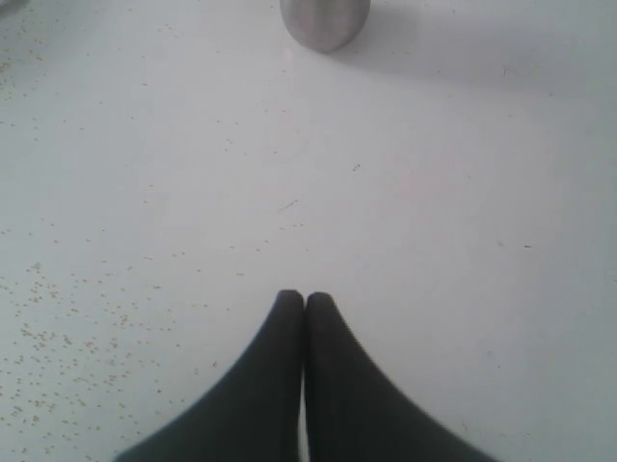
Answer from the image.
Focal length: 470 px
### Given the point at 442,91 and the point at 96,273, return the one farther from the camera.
the point at 442,91

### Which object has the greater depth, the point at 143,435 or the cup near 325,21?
the cup near 325,21

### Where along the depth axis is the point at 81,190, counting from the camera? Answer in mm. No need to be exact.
368 mm

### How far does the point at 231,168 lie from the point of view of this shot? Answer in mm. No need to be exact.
377 mm

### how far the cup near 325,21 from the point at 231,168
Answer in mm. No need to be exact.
137 mm

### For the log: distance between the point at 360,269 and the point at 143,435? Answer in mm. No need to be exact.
183 mm

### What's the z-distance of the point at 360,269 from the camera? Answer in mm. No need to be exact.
352 mm

